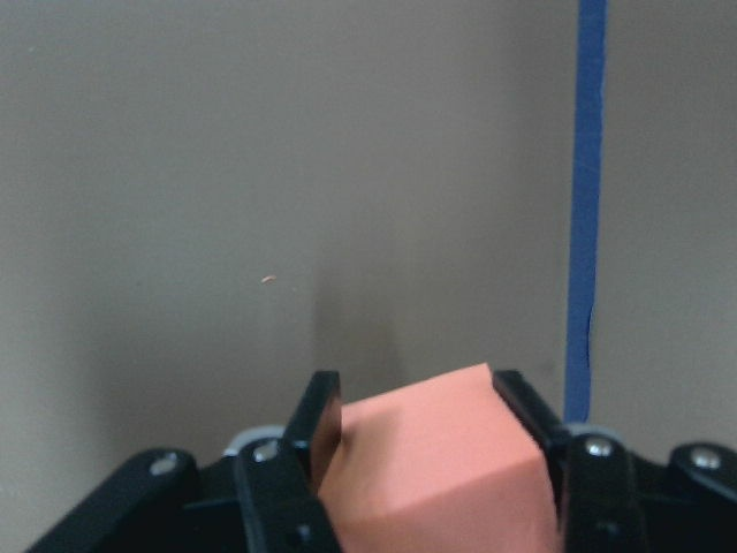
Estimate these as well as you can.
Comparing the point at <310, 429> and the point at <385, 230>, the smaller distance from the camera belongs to the point at <310, 429>.
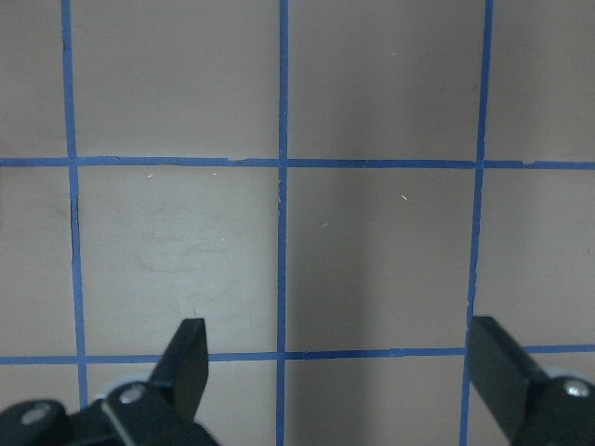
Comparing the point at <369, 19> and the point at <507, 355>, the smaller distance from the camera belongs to the point at <507, 355>.
